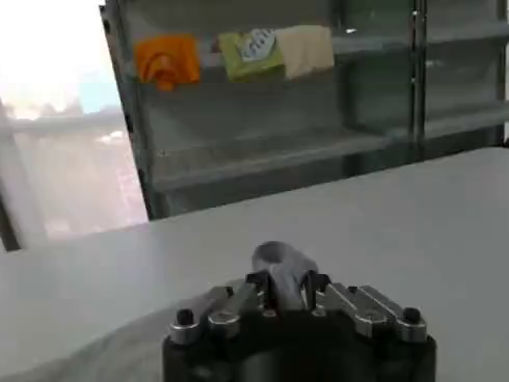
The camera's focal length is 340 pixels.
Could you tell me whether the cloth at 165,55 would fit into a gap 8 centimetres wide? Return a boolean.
false
